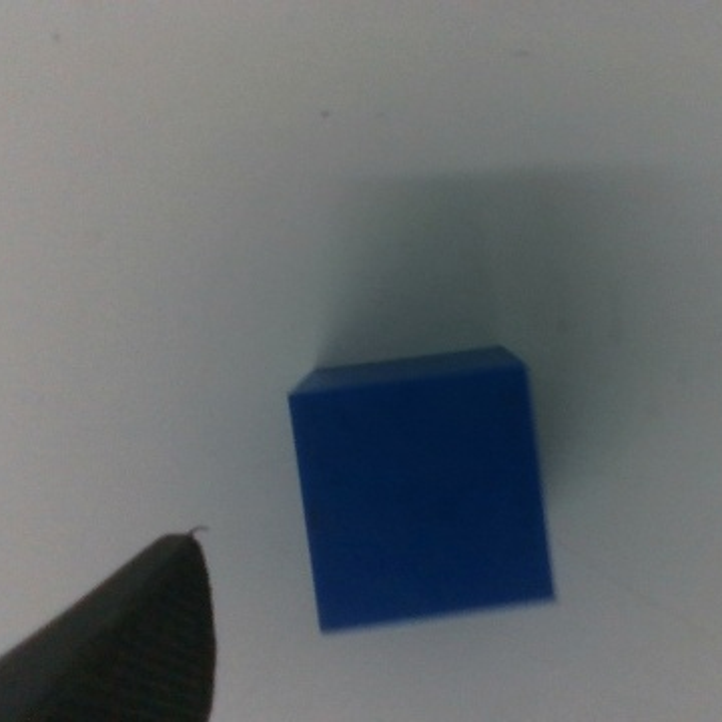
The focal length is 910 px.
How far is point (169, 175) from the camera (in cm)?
22.2
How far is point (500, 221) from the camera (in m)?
0.230
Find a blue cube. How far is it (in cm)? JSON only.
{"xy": [422, 488], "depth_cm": 18.1}
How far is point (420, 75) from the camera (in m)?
0.225
